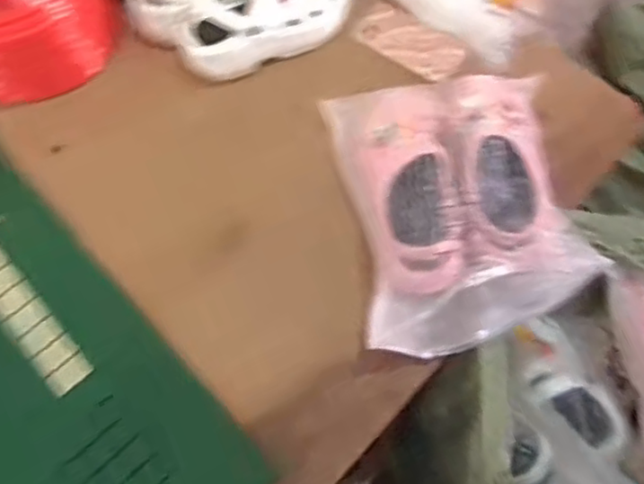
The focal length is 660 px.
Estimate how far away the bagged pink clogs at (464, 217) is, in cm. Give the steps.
Endpoints: (409, 85), (459, 352)
Actual span ≈ 33.8 cm
Apparent span = sqrt((459 - 409)^2 + (352 - 85)^2) = 272 px
Depth = focal length * actual span / apparent span = 660 * 33.8 / 272 = 82.0 cm
